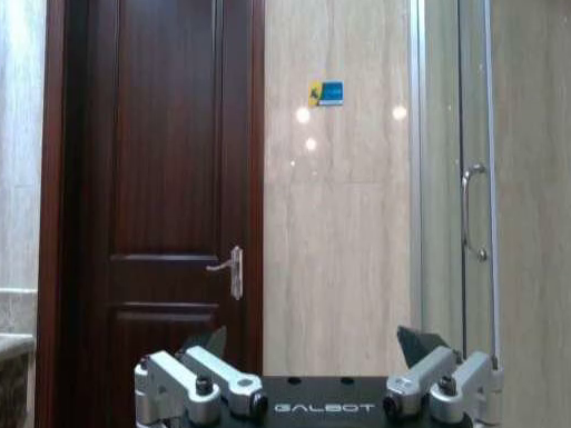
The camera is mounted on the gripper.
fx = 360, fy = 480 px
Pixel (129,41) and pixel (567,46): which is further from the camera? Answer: Pixel (129,41)
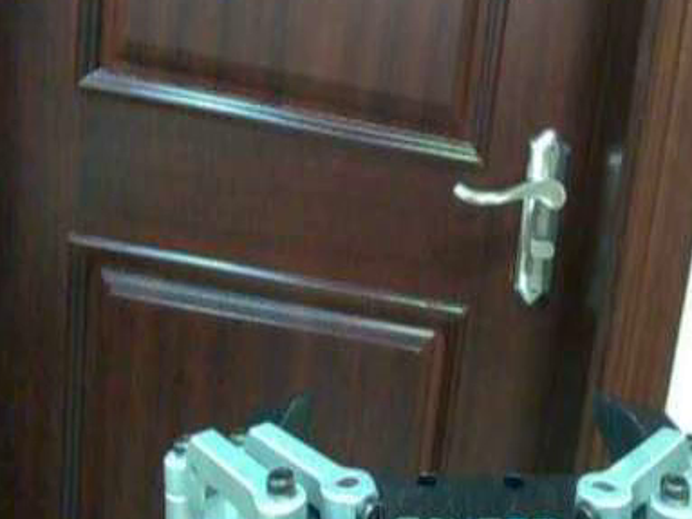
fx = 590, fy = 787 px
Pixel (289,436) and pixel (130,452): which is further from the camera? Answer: Pixel (130,452)
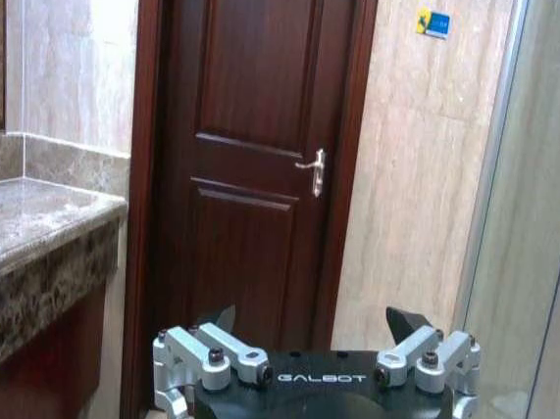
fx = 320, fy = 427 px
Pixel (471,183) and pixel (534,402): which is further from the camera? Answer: Pixel (471,183)
